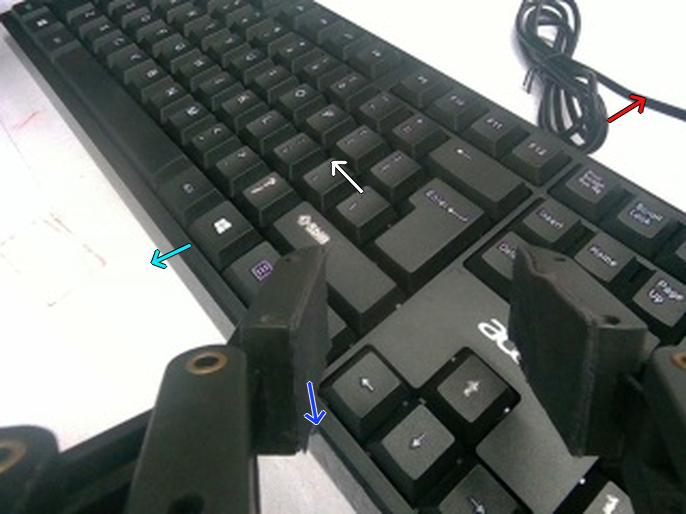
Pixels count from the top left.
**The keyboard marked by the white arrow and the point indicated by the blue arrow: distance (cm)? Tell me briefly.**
Straight line: 8.9 cm.

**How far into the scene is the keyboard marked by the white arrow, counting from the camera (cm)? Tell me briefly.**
Roughly 16.5 cm from the viewpoint.

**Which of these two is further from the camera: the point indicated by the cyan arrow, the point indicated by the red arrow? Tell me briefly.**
The point indicated by the cyan arrow sits farther back.

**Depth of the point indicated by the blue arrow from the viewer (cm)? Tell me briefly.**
It's about 12.1 cm away.

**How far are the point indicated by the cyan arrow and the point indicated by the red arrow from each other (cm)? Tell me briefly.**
Estimated: 18.2 cm.

